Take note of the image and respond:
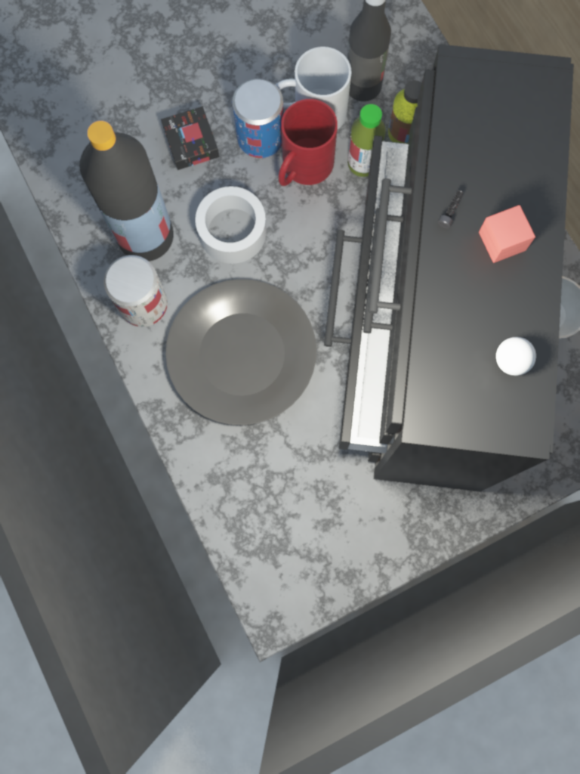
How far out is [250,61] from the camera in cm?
138.3

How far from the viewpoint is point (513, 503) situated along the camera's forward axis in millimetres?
1226

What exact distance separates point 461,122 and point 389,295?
28.0 centimetres

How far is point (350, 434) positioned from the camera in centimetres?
108.5

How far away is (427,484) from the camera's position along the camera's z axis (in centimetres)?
121.5

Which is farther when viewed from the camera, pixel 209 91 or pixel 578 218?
pixel 578 218

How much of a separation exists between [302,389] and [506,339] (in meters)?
0.389

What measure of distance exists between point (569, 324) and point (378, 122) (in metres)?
0.407

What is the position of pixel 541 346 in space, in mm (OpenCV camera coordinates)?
(269, -43, 920)

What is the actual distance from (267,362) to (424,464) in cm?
33.3

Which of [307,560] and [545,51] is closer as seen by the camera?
[307,560]

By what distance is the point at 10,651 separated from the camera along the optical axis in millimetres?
1891

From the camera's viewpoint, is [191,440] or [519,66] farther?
[191,440]

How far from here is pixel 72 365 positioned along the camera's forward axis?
1913 millimetres

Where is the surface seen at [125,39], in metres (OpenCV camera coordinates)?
(-0.267, -0.564, 1.393)

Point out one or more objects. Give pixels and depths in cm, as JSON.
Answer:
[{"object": "bottle", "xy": [403, 113], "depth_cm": 126.2}, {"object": "plate", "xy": [241, 351], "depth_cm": 127.3}]

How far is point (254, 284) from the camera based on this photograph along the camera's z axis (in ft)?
4.193

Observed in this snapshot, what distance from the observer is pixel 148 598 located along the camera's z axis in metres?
1.410
